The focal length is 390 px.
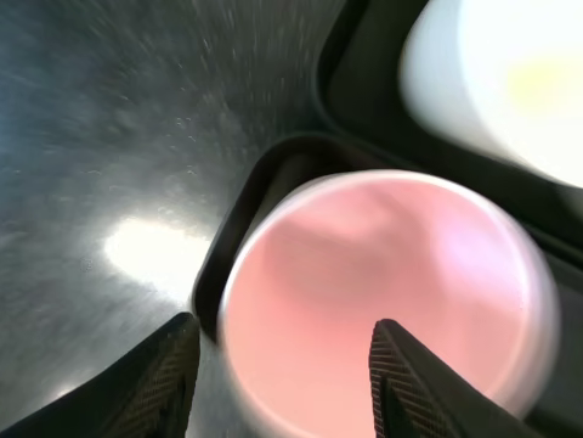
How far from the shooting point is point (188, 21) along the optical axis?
153 mm

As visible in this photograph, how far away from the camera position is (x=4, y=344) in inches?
6.95

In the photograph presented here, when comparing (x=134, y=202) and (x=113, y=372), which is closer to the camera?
(x=113, y=372)

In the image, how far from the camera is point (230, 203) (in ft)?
0.554

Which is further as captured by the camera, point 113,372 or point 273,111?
point 273,111

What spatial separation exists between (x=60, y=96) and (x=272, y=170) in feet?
0.306

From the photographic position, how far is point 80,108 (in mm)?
158

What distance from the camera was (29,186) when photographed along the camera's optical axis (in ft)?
0.535

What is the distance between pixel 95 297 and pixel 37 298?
2.7cm

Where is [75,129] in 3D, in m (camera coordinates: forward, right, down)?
(0.159, -0.091, -0.038)

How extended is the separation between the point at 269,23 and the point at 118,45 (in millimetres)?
61

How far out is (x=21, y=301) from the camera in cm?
17.3

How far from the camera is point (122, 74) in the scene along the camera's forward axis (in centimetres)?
15.6

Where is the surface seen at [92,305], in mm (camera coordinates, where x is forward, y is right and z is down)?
(175, -92, 40)

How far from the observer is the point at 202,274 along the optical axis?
17.3cm

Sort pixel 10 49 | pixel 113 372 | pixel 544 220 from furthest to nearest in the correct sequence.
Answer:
pixel 544 220
pixel 10 49
pixel 113 372

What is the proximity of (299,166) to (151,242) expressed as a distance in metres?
0.073

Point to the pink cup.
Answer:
(396, 292)
